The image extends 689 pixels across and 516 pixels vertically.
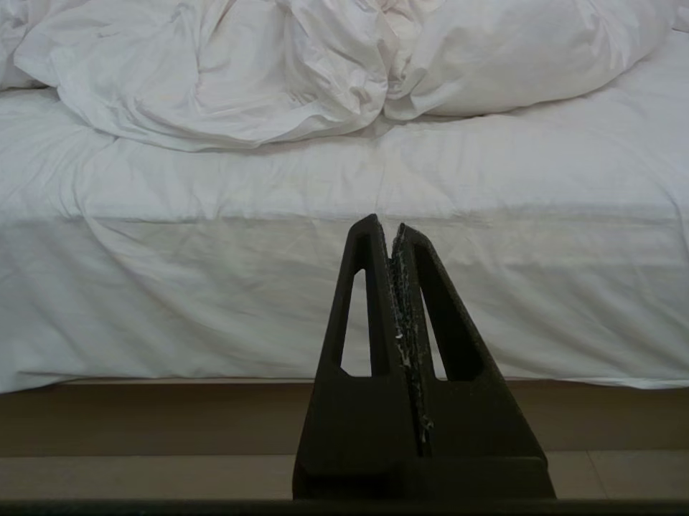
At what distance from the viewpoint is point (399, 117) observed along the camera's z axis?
52.6 cm

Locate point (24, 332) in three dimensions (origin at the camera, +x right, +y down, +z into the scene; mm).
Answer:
(-358, 84, 525)

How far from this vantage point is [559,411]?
713 millimetres

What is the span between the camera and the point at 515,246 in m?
0.451

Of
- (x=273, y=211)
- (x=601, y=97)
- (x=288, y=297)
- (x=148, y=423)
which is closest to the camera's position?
(x=273, y=211)

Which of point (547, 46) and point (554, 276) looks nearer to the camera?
point (554, 276)

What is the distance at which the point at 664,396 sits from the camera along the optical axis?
699mm

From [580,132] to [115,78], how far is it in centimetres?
57.2

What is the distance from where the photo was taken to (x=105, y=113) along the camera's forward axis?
55.8 cm

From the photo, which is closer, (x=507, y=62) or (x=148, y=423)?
(x=507, y=62)

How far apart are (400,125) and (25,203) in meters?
0.399

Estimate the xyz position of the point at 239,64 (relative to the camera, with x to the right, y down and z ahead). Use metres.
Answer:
(-0.126, -0.232, 0.562)

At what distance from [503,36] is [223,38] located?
13.45 inches

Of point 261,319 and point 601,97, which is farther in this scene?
point 601,97

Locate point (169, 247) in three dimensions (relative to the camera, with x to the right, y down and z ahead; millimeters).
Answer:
(-177, -10, 474)

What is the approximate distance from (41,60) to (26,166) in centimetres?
22.0

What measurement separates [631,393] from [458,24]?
1.929 ft

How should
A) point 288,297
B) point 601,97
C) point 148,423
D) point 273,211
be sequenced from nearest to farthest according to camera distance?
point 273,211, point 288,297, point 601,97, point 148,423

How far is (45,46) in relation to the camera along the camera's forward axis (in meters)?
0.625

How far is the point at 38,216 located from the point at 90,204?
0.053 meters

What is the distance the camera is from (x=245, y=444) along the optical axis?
788 millimetres

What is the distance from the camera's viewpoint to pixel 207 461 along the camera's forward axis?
2.635ft

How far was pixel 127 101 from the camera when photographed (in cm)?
53.2
